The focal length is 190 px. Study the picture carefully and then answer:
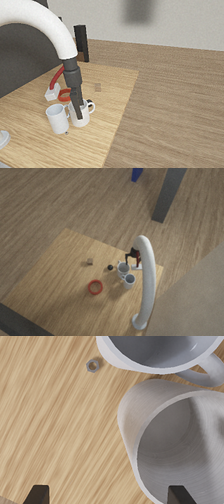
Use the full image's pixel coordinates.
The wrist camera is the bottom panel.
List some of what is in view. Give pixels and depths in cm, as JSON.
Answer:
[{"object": "nut", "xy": [88, 366], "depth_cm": 19.1}, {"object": "mug", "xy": [190, 442], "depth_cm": 20.4}]

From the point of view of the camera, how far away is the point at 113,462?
0.23 metres

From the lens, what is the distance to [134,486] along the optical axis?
24.3 cm

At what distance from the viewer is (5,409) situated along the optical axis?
204mm

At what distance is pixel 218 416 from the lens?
164 millimetres

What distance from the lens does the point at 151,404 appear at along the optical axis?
0.13 meters

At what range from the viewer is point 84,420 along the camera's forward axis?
0.704 feet
